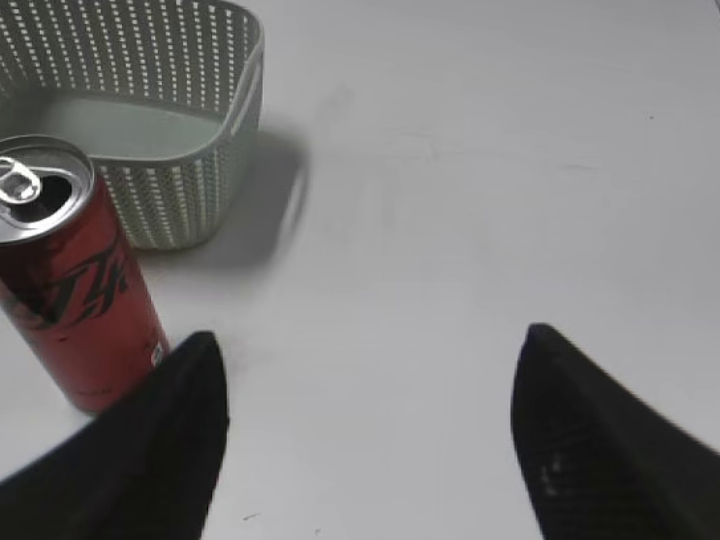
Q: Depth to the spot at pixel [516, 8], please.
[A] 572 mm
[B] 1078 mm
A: A
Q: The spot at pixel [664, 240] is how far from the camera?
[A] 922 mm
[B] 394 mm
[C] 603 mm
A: B
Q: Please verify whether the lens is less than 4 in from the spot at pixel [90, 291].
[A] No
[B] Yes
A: A
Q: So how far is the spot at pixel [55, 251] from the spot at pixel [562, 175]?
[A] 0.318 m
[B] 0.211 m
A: A
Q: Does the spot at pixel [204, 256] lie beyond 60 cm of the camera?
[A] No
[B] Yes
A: A
